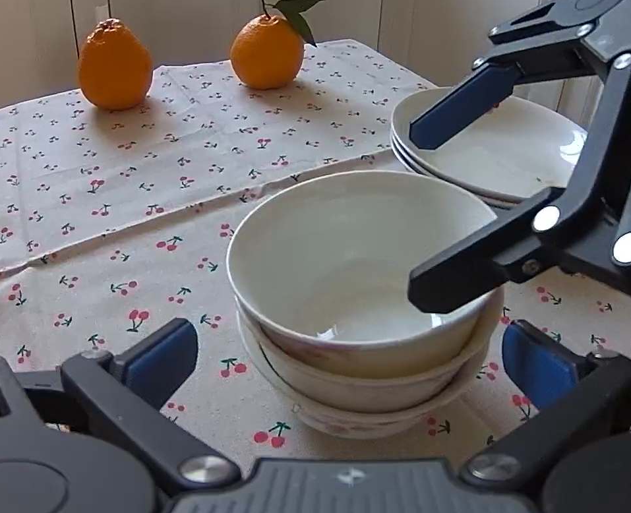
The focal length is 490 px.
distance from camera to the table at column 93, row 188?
It's roughly 0.37 meters from the lens.
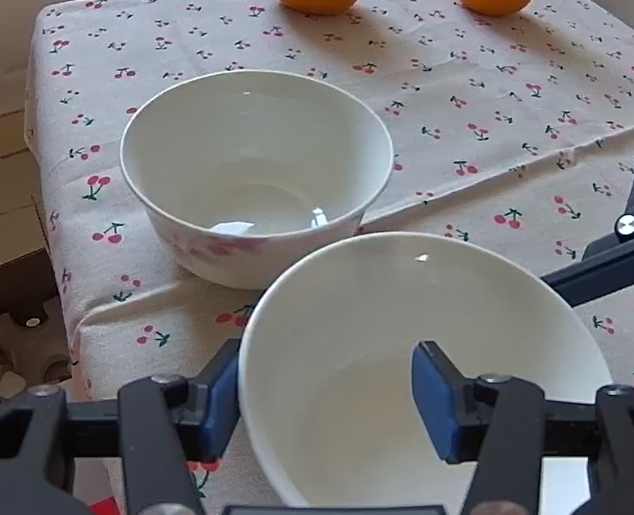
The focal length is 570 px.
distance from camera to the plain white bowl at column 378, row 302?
It's roughly 0.19 meters from the lens.
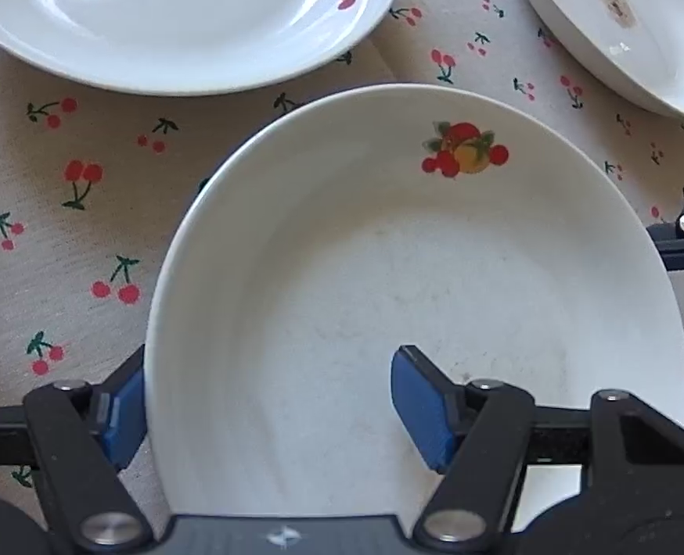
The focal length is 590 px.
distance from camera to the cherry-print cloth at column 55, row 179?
It's roughly 0.17 meters from the lens.
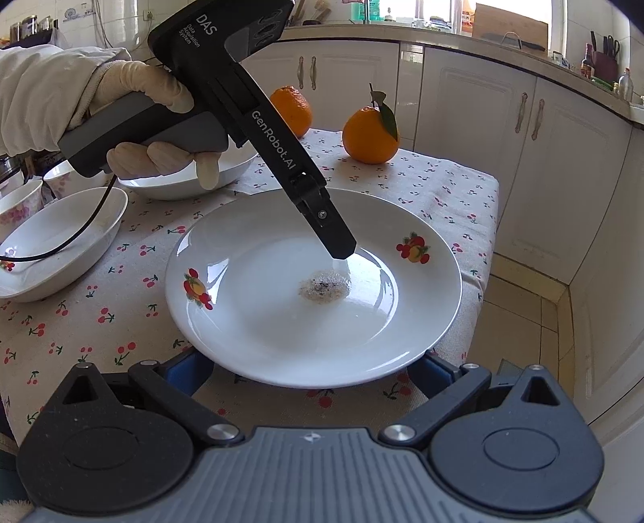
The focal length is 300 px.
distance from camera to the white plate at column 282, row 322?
It's roughly 0.16 meters from the lens.
